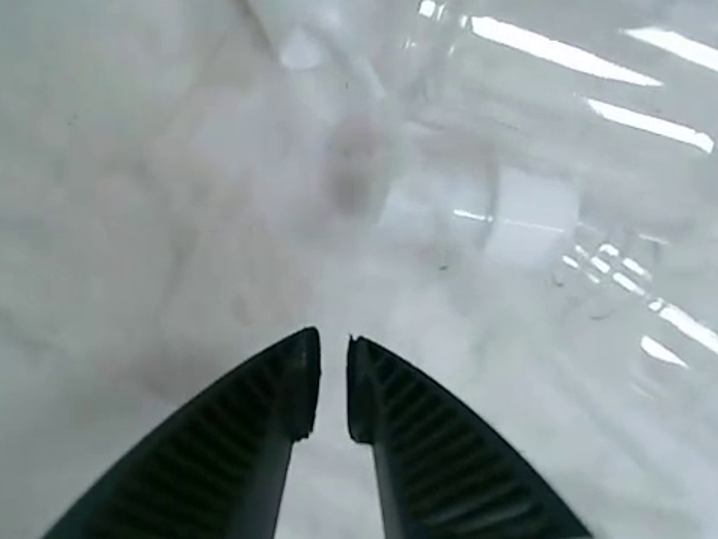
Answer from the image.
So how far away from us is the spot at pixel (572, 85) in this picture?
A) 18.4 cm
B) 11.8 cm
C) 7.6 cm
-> A
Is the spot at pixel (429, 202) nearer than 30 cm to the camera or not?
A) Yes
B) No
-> A
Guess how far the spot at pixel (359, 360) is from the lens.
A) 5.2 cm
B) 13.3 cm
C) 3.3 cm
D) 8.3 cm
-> B
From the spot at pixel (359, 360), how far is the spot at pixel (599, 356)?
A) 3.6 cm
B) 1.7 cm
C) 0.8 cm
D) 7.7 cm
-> D
